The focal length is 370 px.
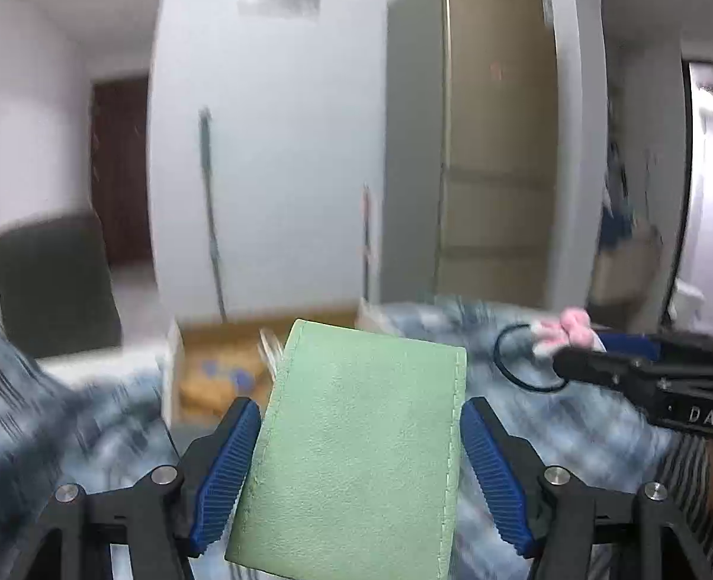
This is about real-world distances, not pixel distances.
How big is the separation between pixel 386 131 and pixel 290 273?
0.720 metres

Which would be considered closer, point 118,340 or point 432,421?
point 432,421

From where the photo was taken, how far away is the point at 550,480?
0.069m

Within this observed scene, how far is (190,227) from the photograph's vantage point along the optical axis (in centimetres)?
129.2

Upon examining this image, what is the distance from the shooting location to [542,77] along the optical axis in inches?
41.04

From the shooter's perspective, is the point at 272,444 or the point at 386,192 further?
the point at 386,192

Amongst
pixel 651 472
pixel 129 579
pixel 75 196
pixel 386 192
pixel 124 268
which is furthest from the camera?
pixel 124 268

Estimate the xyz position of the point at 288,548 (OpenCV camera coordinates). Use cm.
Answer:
(-2.1, 7.7, 8.8)

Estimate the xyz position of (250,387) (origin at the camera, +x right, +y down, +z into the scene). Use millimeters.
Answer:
(-105, 95, 342)

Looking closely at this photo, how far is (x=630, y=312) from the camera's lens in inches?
82.26

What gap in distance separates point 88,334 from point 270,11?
134.5 centimetres

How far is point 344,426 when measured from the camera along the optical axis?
0.116 metres

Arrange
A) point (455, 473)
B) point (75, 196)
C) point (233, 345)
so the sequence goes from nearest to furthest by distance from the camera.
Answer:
point (455, 473) → point (233, 345) → point (75, 196)

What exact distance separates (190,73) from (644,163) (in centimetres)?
271.3

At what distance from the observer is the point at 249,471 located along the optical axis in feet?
0.338

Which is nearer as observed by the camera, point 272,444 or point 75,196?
point 272,444

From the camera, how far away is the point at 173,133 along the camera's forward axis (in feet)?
3.800

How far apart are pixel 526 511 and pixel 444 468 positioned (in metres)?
0.047

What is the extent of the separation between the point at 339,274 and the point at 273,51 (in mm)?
987

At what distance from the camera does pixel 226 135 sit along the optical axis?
1.238m

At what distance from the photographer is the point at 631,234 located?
1.542 metres

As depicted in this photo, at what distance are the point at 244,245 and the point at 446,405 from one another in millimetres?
1373

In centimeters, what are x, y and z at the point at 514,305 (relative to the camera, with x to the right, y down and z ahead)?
(61.2, 5.7, 131.6)
